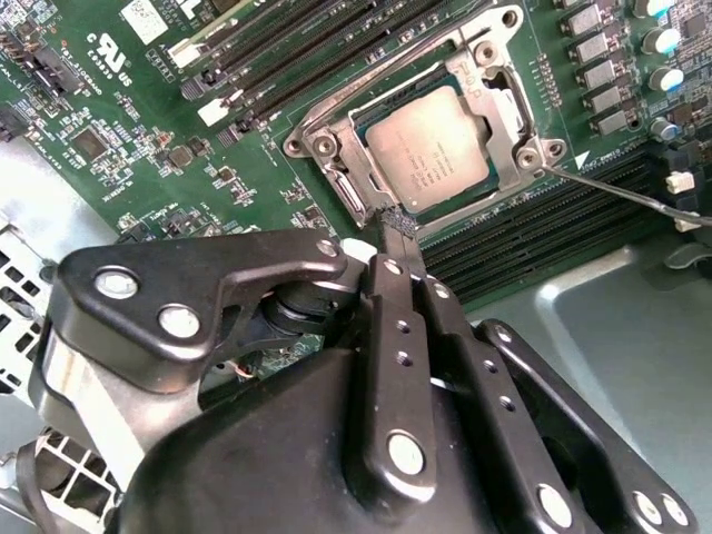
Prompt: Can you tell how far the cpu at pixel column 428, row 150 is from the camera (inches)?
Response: 6.9 in.

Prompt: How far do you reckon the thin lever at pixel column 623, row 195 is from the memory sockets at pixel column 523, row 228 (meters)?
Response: 0.051 m.

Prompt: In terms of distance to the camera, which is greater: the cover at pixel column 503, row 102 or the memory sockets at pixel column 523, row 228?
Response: The memory sockets.

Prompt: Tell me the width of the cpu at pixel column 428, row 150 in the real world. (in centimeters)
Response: 4.0 cm.

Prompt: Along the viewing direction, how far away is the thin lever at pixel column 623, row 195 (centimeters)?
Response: 15.4 cm.

